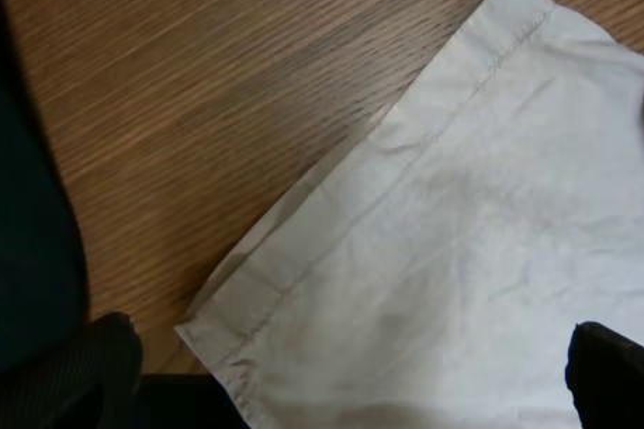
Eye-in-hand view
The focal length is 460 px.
How far does the cloth at (536,208) lie from the point of view of this shot?
24cm
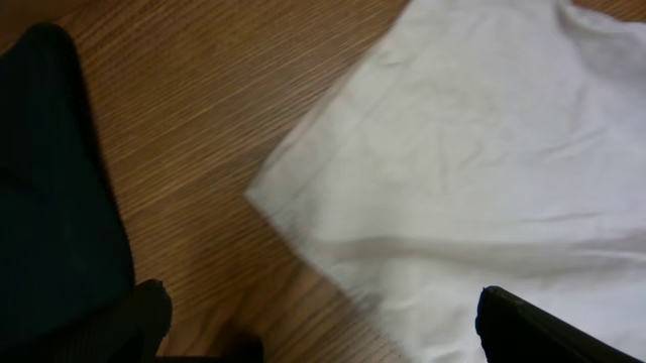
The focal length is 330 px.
How far does the cloth at (449,185) lie from the point of view of this shot?
25cm
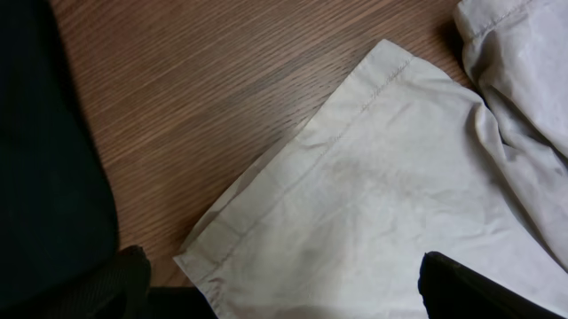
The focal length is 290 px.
How far does the pale cloth at (382,190) lie from the point of view of this shot?
24cm
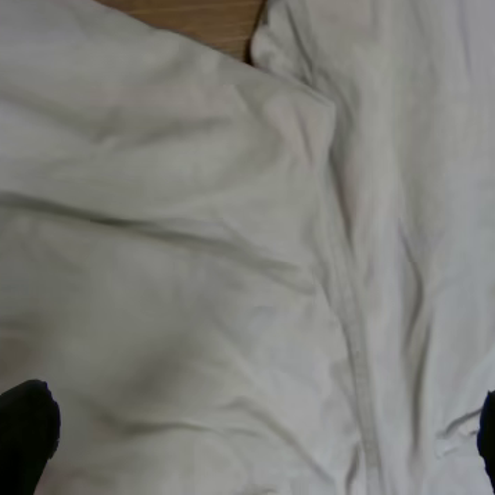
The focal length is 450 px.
How far does the cloth at (287,250) lie from the point of view of this shot?
32cm
